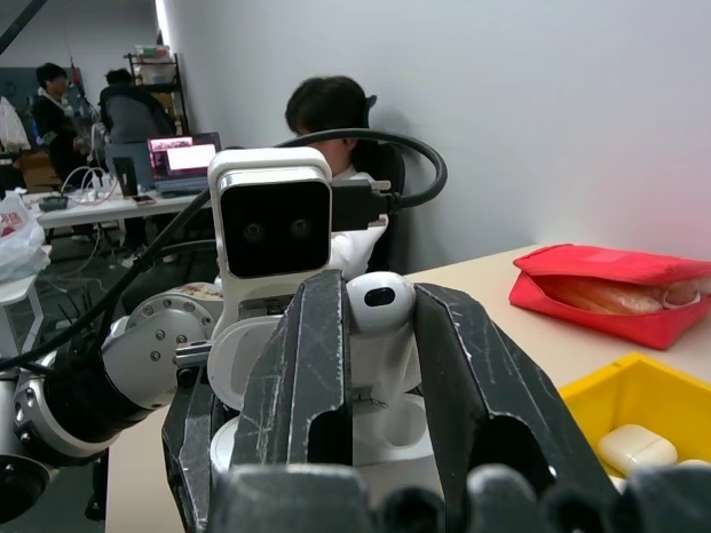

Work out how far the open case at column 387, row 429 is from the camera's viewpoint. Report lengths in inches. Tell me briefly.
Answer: Maybe 5 inches.
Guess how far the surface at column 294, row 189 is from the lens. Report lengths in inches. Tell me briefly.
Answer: 6 inches or so.
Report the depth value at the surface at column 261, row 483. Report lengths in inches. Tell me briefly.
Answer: Approximately 2 inches.
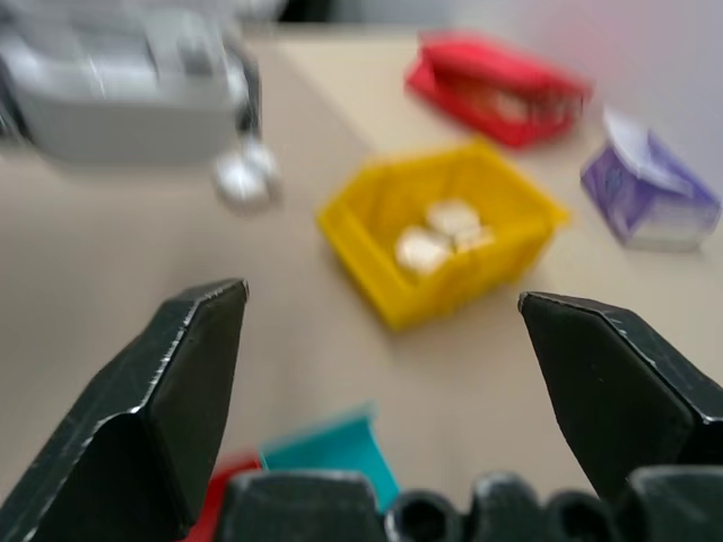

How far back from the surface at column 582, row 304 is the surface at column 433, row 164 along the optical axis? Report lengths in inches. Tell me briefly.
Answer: The surface at column 433, row 164 is farther by 12 inches.
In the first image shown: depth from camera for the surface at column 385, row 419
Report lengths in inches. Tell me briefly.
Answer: Approximately 5 inches.
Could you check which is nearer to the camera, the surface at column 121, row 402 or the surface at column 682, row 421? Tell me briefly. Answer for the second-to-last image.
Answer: The surface at column 121, row 402 is in front.
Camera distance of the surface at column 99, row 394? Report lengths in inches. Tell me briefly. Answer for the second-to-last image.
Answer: I'd estimate 10 inches.
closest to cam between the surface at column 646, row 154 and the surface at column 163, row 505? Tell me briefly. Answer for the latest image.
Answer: The surface at column 163, row 505 is the nearer one.
